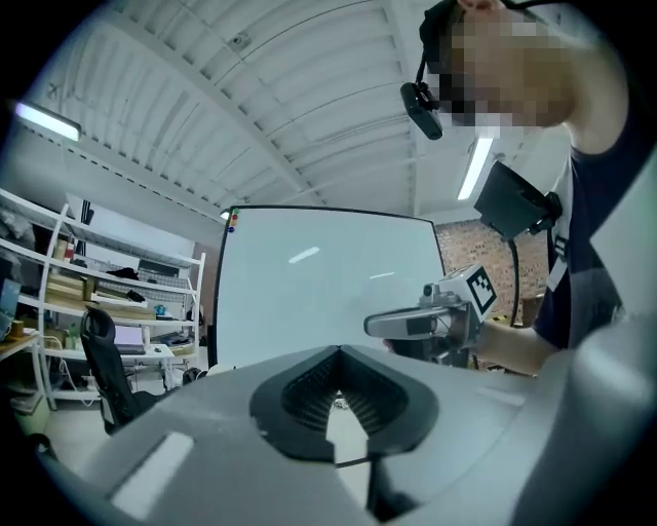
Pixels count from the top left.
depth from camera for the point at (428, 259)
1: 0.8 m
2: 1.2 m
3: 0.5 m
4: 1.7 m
1
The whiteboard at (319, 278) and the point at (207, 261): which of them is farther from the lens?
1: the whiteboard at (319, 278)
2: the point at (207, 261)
2
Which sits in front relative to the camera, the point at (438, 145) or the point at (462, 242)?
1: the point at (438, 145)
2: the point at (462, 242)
1
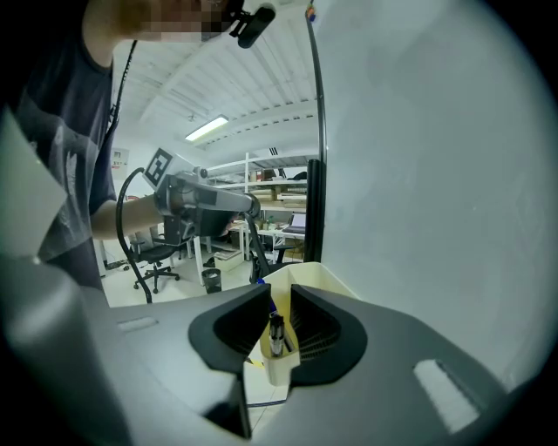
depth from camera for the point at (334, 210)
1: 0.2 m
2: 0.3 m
1
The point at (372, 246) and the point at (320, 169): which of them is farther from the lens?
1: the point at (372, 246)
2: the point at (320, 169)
2
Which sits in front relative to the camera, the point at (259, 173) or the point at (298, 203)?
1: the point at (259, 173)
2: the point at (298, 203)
2
